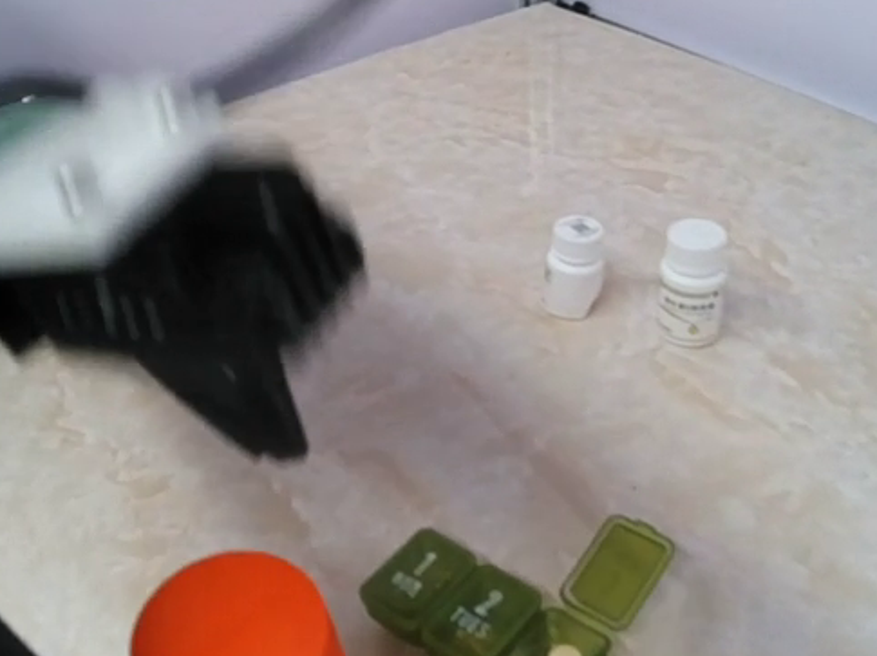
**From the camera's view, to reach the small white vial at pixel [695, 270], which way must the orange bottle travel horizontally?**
Right

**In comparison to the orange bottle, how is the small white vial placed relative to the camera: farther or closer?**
Farther

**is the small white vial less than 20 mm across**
No

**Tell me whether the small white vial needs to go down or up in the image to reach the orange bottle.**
Down

